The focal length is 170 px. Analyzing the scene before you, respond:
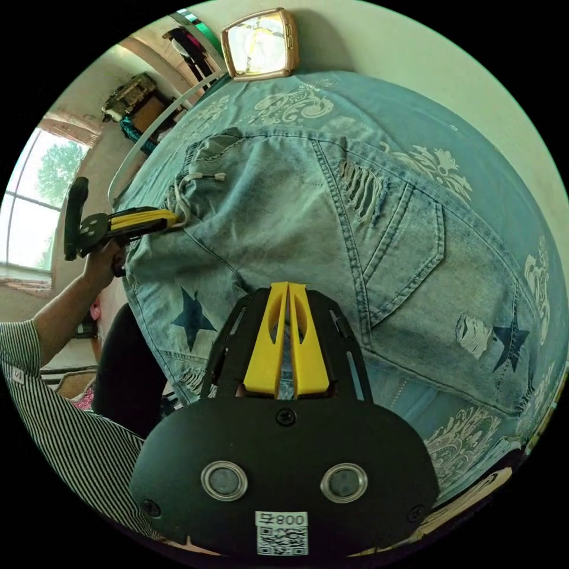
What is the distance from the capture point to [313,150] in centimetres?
20.8

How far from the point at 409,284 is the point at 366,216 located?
0.10 meters

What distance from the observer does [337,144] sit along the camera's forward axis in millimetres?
194

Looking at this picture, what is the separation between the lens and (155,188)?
354mm

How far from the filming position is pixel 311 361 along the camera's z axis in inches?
2.69

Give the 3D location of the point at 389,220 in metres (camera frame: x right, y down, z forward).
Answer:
(0.133, -0.088, 0.179)

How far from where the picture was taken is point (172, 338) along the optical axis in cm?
25.6

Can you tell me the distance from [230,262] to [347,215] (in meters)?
0.17

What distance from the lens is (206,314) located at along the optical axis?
23.9 centimetres

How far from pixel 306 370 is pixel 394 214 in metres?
0.22

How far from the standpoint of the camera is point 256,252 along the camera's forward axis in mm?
220

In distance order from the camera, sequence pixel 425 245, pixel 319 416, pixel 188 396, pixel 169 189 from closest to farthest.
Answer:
pixel 319 416 → pixel 425 245 → pixel 188 396 → pixel 169 189

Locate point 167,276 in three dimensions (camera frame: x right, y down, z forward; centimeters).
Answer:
(-22.9, -2.4, 27.1)

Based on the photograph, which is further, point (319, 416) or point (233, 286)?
point (233, 286)

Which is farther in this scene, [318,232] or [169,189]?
[169,189]

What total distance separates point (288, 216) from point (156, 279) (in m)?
0.29

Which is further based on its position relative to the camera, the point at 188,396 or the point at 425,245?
the point at 188,396

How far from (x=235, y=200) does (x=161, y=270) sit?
195 millimetres

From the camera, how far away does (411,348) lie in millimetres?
159

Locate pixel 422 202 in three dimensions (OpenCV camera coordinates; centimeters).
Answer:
(19.0, -12.0, 16.5)

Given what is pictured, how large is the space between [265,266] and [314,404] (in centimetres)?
18.7

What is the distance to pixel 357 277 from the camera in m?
0.19

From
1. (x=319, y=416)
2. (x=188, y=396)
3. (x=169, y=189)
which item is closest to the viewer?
(x=319, y=416)
